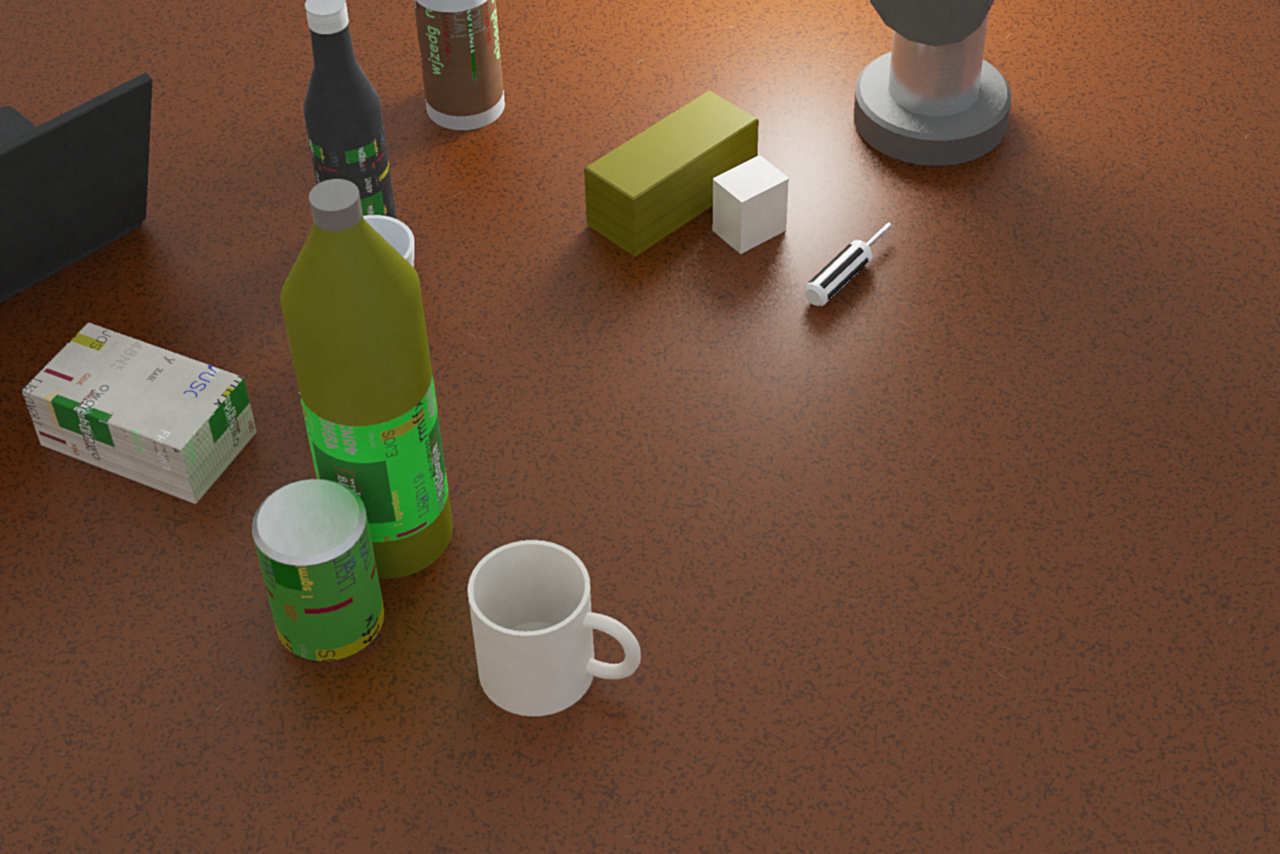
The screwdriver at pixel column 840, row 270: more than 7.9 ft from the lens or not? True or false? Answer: false
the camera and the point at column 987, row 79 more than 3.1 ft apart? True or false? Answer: true
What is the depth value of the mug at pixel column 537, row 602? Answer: around 4 ft
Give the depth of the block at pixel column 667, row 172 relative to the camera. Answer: around 5 ft
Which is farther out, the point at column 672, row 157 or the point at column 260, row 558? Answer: the point at column 672, row 157
